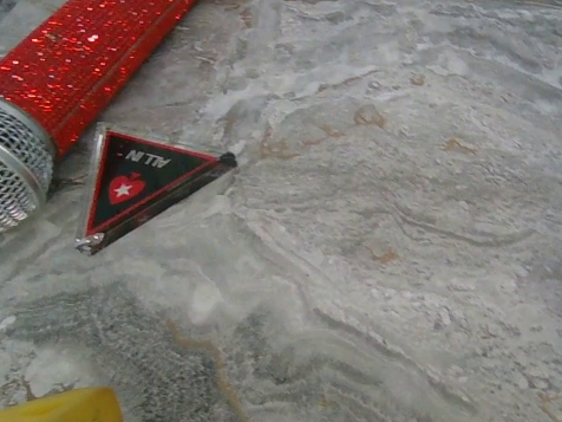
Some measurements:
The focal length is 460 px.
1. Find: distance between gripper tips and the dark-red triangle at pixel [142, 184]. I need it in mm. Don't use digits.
one hundred thirty-four millimetres
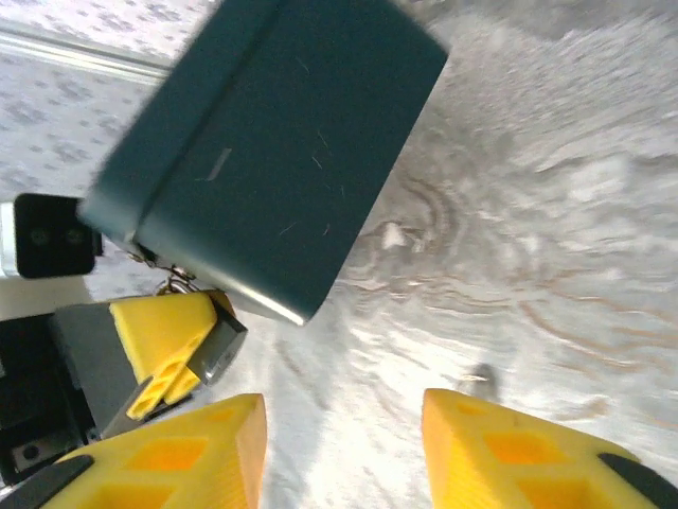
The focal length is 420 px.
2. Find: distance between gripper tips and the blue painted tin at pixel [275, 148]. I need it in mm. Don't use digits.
seventy-six millimetres
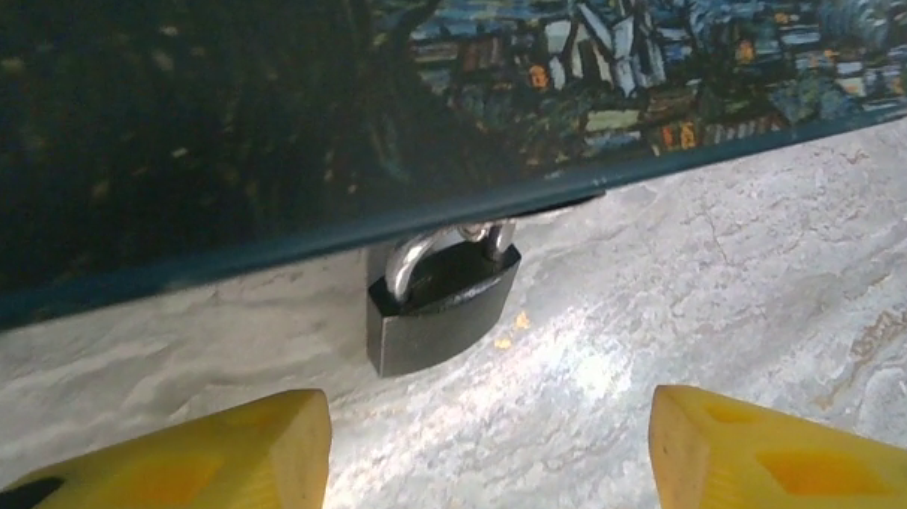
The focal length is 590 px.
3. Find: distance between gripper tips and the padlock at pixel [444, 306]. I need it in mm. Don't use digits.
twenty-six millimetres
